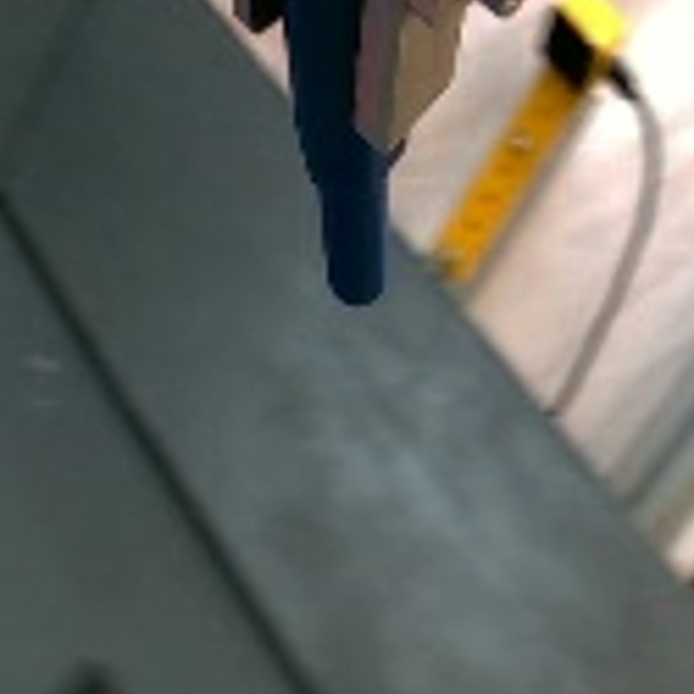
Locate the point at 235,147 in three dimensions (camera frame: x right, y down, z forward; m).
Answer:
(-0.081, -0.109, 0.620)

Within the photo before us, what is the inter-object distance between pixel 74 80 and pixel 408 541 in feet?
1.135

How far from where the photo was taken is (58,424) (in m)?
0.506

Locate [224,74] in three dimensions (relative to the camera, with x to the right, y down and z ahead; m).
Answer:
(-0.092, -0.154, 0.639)

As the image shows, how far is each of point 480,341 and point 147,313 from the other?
8.74 inches

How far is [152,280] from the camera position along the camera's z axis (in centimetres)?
58.3

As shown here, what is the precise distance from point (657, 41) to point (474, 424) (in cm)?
23.8

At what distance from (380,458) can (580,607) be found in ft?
0.438

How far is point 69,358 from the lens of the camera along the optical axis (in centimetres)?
54.9

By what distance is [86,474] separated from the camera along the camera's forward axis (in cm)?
49.9

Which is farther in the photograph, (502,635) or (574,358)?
(574,358)

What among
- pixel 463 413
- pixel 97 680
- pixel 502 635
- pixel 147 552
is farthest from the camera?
pixel 463 413

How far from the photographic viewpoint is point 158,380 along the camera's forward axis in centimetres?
56.1

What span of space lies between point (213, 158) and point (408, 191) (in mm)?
153

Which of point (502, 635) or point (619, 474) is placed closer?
point (502, 635)

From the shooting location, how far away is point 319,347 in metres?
0.577

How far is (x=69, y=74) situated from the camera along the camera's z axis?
62.7 centimetres

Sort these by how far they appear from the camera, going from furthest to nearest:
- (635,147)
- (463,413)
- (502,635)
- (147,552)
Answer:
1. (635,147)
2. (463,413)
3. (502,635)
4. (147,552)

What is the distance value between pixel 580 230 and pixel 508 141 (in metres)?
0.071

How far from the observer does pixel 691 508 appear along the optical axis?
0.599 m

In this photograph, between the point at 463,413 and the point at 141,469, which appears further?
the point at 463,413

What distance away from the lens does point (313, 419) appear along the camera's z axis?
0.561m

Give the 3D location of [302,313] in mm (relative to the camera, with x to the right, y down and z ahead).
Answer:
(-30, -17, 583)
